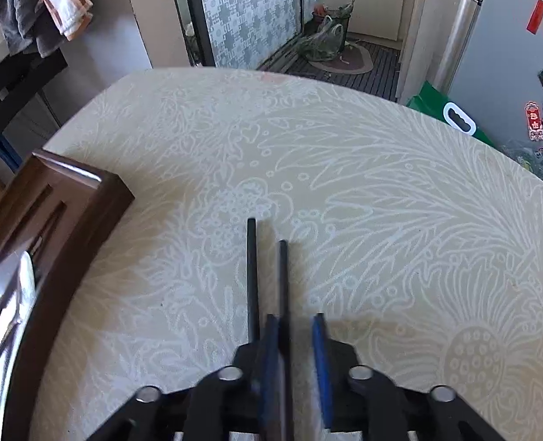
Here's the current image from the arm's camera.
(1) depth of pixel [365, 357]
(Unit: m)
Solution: 0.116 m
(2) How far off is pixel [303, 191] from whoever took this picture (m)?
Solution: 0.172 m
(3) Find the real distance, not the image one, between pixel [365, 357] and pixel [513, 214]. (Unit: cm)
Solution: 16.5 cm
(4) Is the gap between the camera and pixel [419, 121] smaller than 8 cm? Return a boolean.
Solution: False
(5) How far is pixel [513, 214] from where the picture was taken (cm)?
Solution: 14.9 cm
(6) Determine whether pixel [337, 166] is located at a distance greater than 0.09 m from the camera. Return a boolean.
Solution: True
